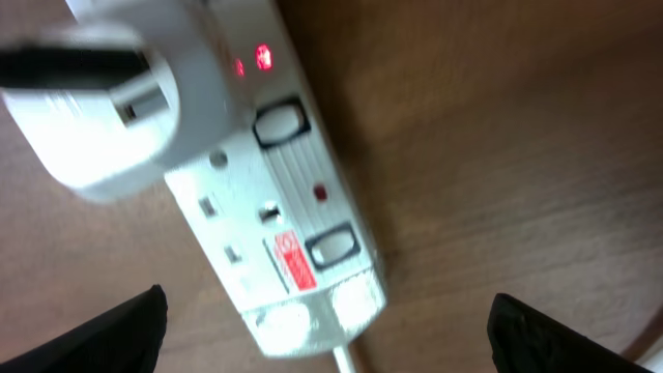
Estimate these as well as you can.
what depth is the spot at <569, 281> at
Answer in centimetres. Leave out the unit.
15.7
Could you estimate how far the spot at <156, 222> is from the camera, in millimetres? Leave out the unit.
170
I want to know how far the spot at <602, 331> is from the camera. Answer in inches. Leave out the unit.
6.4
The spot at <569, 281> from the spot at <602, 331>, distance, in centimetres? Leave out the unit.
3.4
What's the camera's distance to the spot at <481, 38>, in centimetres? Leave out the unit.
12.9
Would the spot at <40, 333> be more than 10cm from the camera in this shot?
Yes
